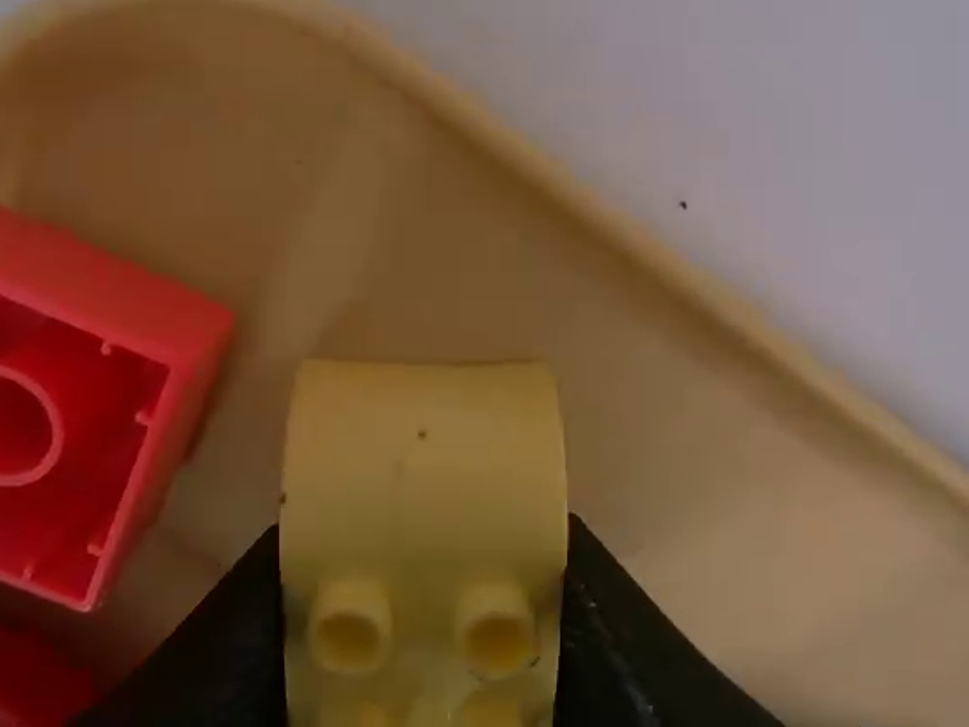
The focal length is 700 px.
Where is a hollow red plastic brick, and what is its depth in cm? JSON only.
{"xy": [25, 375], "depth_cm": 7.0}
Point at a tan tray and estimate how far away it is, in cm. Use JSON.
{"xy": [216, 127], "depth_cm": 8.4}
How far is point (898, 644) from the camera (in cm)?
10.3
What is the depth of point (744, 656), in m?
0.104
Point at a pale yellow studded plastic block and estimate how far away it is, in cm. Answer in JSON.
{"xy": [425, 505], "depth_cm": 7.3}
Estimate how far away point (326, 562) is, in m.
0.072
